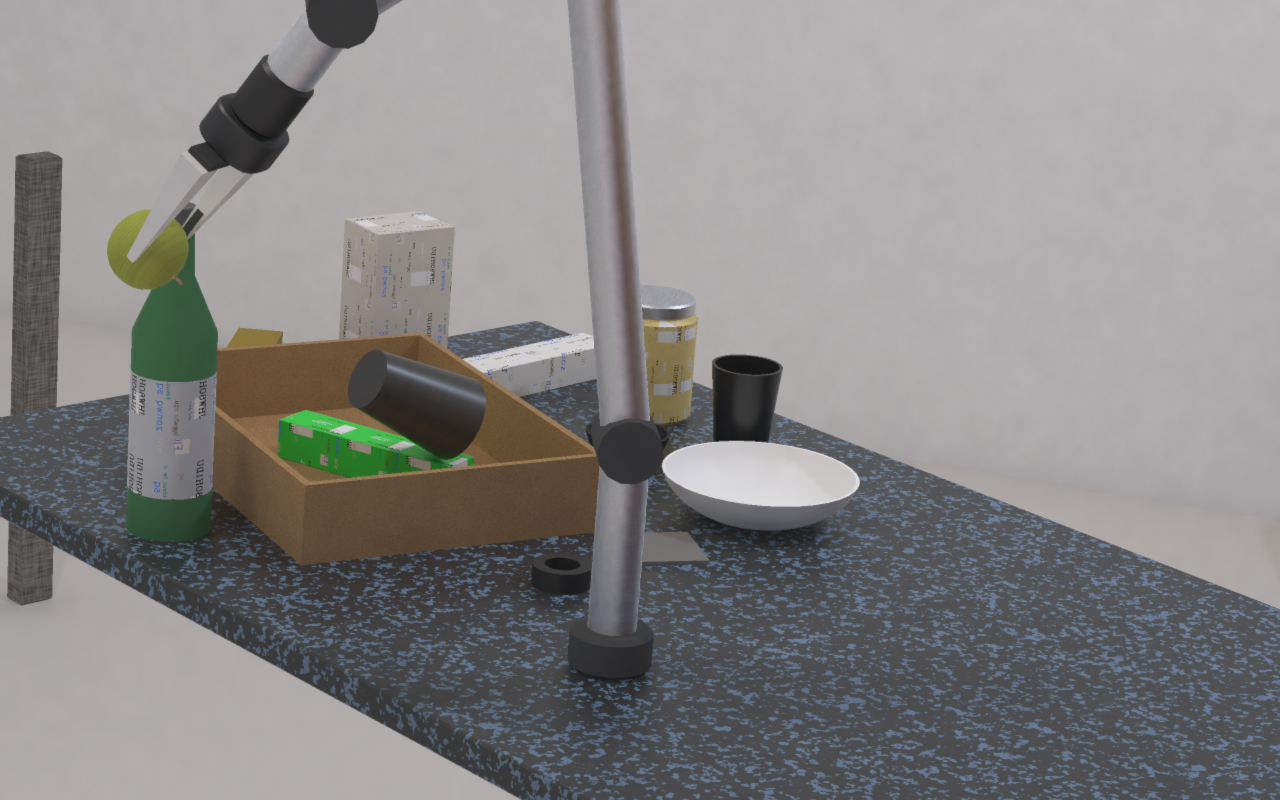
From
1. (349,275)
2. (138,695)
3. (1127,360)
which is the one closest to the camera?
(349,275)

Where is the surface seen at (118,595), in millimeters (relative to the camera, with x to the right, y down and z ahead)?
(-826, 310, 5191)

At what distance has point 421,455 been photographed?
3.08 metres

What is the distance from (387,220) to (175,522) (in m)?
0.60

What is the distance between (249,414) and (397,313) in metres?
0.22

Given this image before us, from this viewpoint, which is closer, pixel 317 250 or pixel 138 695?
pixel 138 695

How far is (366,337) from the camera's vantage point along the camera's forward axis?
130.79 inches

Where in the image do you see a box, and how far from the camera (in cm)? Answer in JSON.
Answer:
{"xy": [396, 276], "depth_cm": 340.6}

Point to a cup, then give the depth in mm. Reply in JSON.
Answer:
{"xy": [419, 401], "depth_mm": 3014}

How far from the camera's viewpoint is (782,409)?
620.0 centimetres

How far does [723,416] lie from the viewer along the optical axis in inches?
126.57

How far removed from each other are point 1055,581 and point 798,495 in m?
0.28

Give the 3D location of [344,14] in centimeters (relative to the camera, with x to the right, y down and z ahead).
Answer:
(-22.0, -28.7, 244.2)

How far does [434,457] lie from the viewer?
3.08m

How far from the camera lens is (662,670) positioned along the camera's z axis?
2733 millimetres

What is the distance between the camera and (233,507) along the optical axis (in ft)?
9.95

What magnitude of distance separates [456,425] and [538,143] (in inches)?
126.10

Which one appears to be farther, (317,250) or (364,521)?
(317,250)

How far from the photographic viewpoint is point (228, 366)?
3250mm
